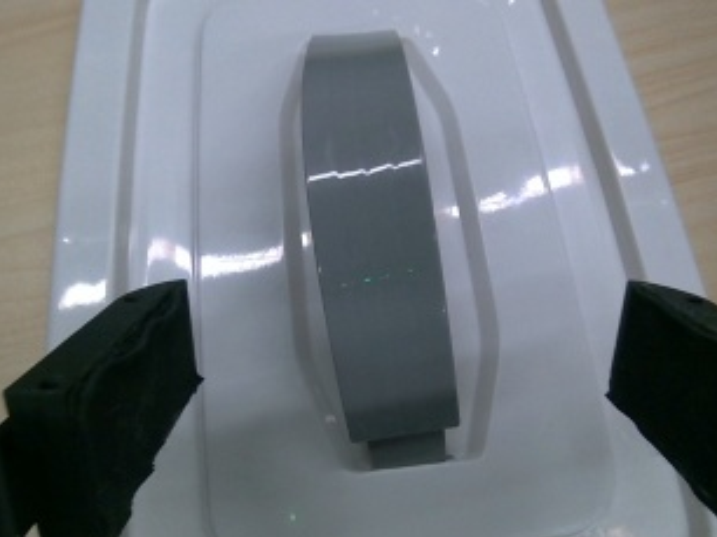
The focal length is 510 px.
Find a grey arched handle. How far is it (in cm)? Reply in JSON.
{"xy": [362, 141], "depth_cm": 10.7}
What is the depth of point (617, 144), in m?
0.154
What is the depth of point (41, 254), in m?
0.139
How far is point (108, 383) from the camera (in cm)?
6.7
